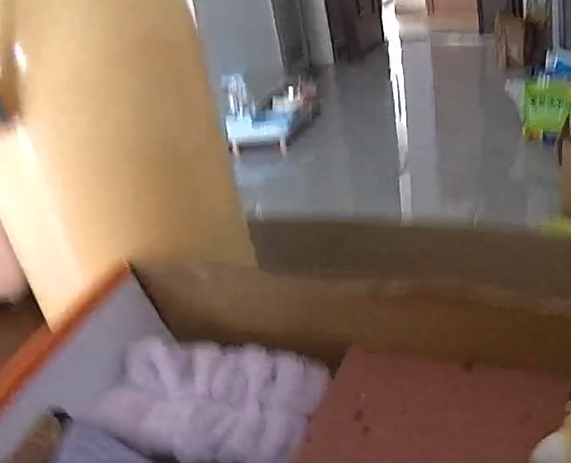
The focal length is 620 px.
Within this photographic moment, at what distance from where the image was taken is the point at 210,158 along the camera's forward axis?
333 mm

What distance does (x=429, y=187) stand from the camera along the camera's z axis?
2.30 metres

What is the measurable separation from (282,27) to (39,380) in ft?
11.30

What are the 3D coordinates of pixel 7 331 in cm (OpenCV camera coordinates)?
(-20.3, 6.2, 41.3)

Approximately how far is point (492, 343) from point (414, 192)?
2101mm

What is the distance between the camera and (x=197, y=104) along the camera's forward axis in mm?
321

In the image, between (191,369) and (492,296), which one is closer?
(492,296)

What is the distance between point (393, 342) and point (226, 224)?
5.23 inches

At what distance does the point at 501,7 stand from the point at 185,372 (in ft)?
14.39

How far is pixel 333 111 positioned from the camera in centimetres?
323.5

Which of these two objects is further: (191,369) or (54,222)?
(54,222)

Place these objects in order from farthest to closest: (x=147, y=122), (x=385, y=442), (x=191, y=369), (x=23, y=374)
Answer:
(x=147, y=122) > (x=191, y=369) > (x=23, y=374) > (x=385, y=442)

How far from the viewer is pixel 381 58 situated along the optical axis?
4.09 m

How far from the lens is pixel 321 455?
21.7 cm

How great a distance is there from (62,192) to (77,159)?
0.02m

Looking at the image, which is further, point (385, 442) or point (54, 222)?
point (54, 222)

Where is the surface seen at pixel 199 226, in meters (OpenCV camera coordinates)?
(-0.045, -0.003, 0.329)

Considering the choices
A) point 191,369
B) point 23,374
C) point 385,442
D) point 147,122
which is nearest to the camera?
point 385,442

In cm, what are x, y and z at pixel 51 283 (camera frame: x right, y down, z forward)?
(-12.9, 2.3, 32.4)

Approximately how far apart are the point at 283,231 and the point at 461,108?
2795mm

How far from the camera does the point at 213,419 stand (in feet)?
0.77

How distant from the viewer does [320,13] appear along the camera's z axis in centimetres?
374.9

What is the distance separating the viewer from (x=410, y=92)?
3360mm
